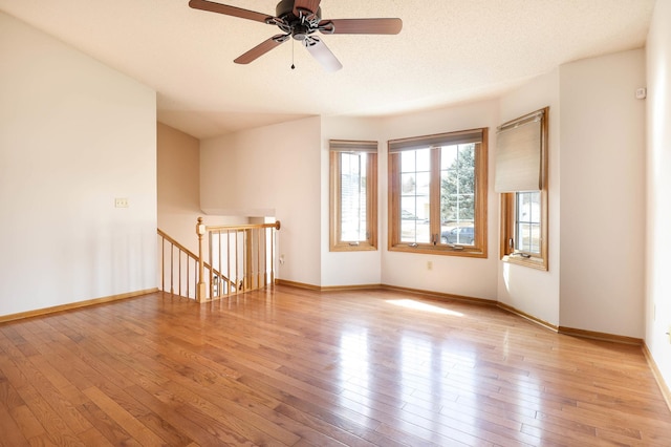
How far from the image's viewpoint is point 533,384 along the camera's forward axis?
2.21 meters

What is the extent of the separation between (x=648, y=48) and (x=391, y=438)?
351cm

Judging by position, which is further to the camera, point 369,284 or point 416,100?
point 369,284

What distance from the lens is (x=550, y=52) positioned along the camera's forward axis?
2.91m

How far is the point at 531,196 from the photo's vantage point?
358 cm

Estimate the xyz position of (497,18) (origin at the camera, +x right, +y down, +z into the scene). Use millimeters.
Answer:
(1225, -1551, 2496)

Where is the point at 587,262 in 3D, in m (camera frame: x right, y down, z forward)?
(2.30, 0.36, 3.01)

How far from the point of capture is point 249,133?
19.1ft

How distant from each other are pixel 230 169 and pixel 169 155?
50.5 inches

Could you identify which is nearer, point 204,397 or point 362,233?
point 204,397

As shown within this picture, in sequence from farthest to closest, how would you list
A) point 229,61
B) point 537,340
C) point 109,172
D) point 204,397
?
point 109,172 → point 229,61 → point 537,340 → point 204,397

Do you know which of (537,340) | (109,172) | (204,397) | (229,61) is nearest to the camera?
(204,397)

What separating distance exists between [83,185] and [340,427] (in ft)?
13.3

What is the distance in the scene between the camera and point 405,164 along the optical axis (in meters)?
4.71

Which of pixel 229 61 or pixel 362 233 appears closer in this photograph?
pixel 229 61

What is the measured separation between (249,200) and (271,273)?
1436mm

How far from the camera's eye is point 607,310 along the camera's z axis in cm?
296

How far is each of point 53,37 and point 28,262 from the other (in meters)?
2.51

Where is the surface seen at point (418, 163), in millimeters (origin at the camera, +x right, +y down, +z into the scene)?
(1160, -839, 4594)

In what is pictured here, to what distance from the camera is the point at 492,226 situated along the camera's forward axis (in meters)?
4.08

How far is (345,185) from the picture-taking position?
489 centimetres

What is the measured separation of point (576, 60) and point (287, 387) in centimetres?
368

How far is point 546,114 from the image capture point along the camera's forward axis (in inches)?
128
